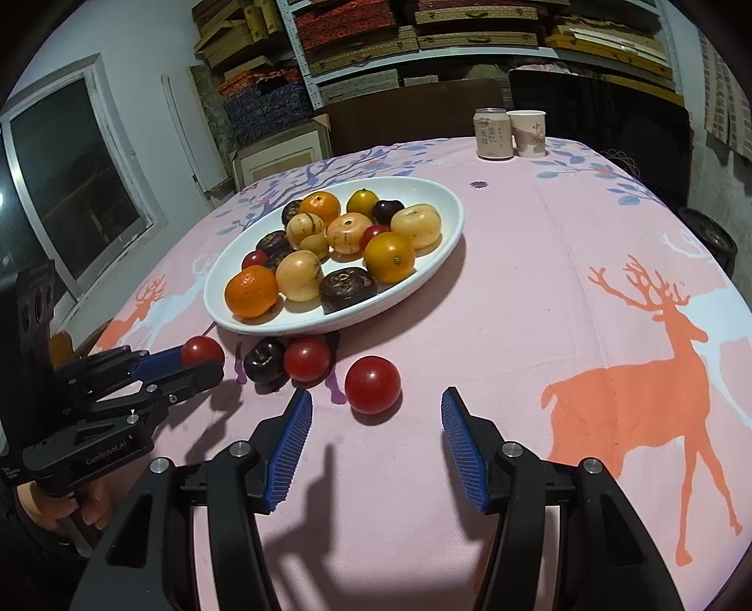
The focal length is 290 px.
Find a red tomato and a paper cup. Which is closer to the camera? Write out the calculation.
Red tomato: pixel (372, 380), depth ≈ 14.5 cm
Paper cup: pixel (528, 124), depth ≈ 35.1 cm
Compare the depths: 14.5 < 35.1
Answer: red tomato
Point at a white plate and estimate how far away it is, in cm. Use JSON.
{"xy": [426, 189], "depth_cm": 28.5}
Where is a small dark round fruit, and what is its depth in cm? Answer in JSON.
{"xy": [262, 364], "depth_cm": 17.5}
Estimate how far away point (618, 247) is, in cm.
19.4
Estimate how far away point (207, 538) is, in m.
0.11
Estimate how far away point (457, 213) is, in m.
0.22
